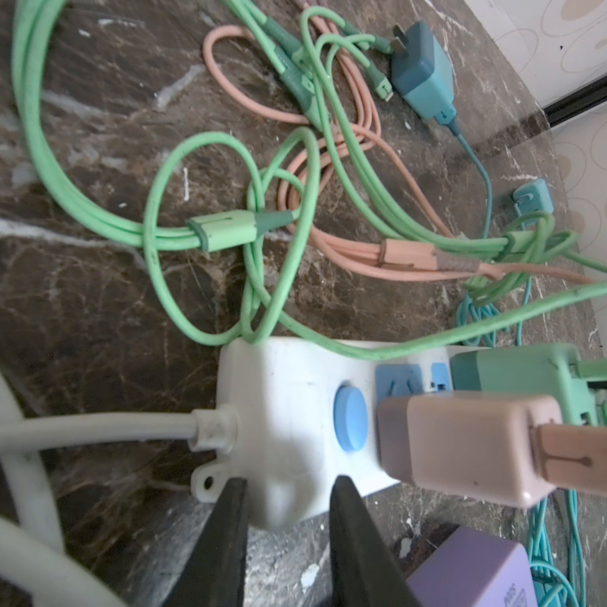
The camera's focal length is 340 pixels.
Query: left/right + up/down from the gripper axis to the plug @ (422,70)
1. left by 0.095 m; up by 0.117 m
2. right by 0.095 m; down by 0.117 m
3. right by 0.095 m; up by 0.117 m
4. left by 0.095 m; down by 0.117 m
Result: 3
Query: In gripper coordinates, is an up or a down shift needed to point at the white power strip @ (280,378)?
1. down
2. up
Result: 2
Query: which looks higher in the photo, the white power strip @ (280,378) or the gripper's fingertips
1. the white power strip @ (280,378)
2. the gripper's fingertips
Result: 1
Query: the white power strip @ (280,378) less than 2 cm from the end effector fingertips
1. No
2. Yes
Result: 1
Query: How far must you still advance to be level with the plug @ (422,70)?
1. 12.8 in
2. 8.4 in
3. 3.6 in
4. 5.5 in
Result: 2
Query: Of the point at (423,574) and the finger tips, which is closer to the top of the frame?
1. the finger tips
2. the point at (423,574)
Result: 1
